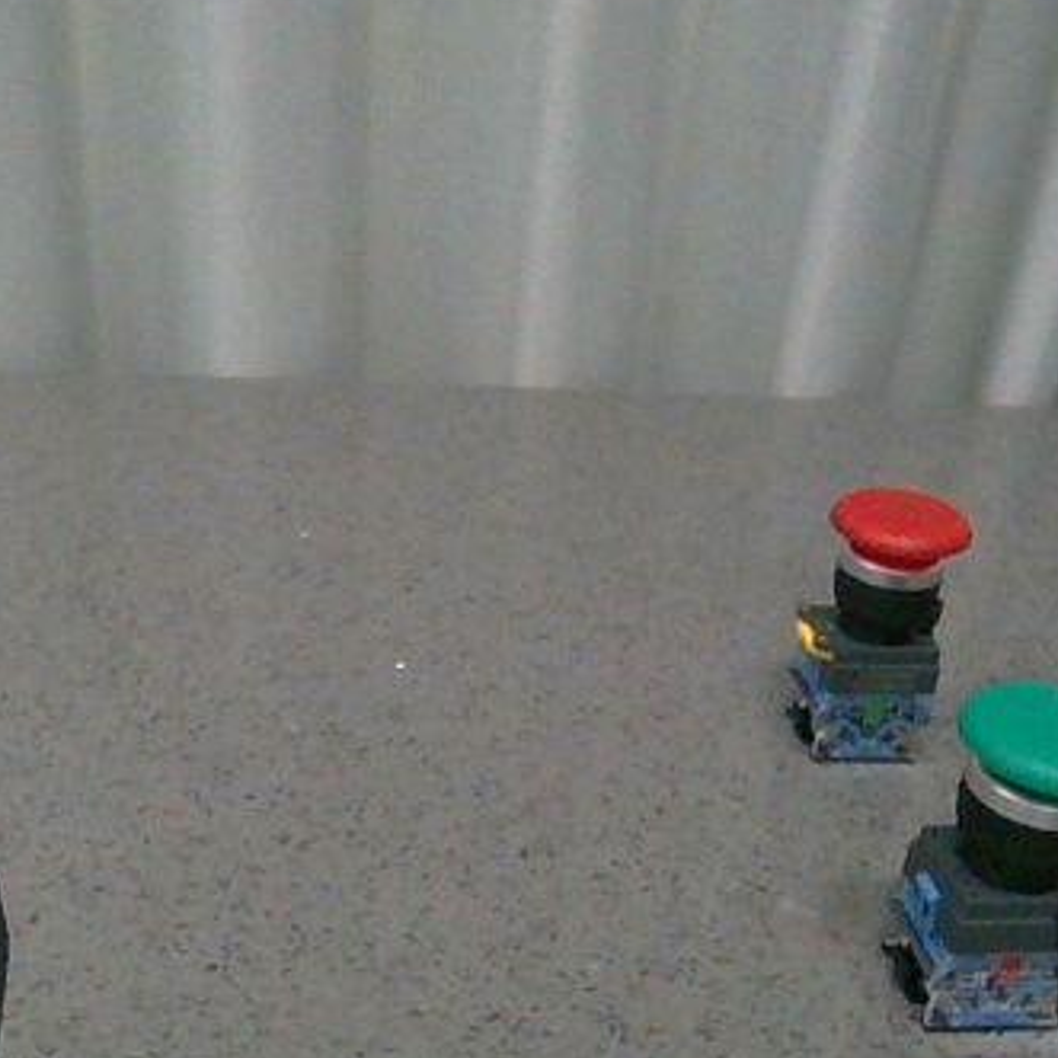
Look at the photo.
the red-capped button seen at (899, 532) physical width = 3.6 cm
